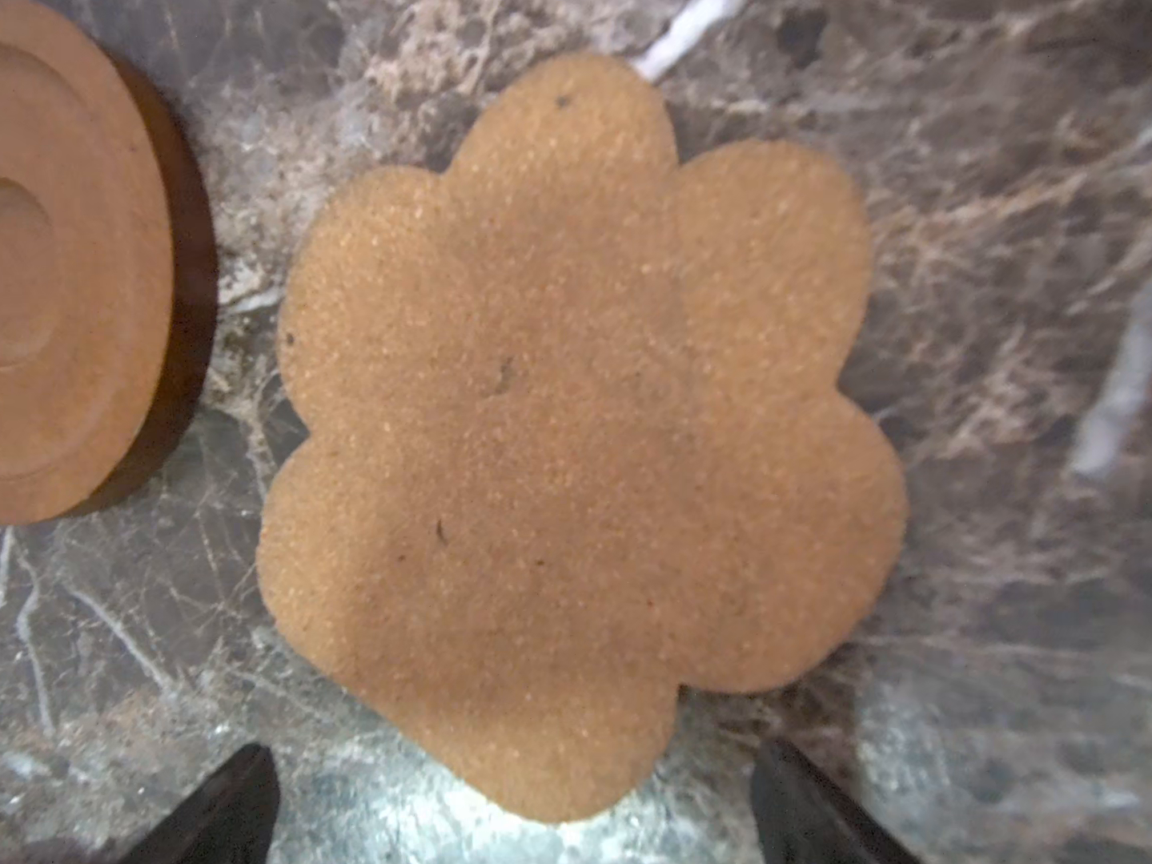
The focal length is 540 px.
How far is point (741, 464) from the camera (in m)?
0.09
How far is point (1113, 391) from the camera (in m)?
0.08
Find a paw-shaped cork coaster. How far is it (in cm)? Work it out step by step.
Position in the image: (588, 503)
Edges: (281, 630), (866, 228)
Span in the image = √((866 − 281)² + (630 − 228)²) = 710 px
Physical span ≈ 12.8 cm
Depth = focal length × physical span ÷ span in the image = 540 × 12.8 ÷ 710 = 9.7 cm
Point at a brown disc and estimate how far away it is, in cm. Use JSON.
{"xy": [22, 263], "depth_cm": 12.5}
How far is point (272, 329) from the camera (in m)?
0.12
